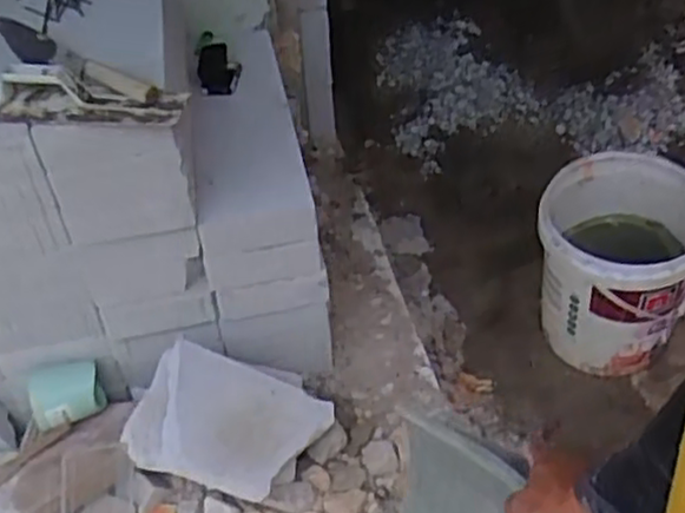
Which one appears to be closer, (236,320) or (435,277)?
(236,320)

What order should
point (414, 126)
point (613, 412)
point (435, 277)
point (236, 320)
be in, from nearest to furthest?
point (236, 320)
point (613, 412)
point (435, 277)
point (414, 126)

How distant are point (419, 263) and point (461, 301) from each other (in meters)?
0.15

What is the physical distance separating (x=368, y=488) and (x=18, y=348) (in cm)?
67.9

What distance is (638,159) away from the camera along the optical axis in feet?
5.84

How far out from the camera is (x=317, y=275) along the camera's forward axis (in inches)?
61.46

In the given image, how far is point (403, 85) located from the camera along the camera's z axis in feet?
8.56

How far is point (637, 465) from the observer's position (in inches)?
23.60

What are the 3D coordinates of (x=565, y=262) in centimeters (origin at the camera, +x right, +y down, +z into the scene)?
(42.3, 1.1, 159.9)

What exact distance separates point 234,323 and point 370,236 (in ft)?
2.12

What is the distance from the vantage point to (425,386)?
175.6 centimetres

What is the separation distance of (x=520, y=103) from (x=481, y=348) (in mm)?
934

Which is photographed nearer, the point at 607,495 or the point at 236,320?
the point at 607,495

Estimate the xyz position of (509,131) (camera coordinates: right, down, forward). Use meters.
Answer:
(0.476, -0.355, 2.402)

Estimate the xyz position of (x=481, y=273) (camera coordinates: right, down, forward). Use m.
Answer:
(0.335, 0.040, 2.034)

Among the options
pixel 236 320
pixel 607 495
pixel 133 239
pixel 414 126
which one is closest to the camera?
pixel 607 495

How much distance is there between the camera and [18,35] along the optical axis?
4.288 ft

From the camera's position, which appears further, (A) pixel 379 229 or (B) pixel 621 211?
(A) pixel 379 229

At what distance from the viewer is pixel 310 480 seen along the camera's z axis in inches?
60.26

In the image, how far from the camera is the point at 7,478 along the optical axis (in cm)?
149.2

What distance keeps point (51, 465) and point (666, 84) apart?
2.06m

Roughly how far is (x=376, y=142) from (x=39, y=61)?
1.28 m

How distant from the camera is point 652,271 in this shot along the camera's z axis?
154.1 centimetres
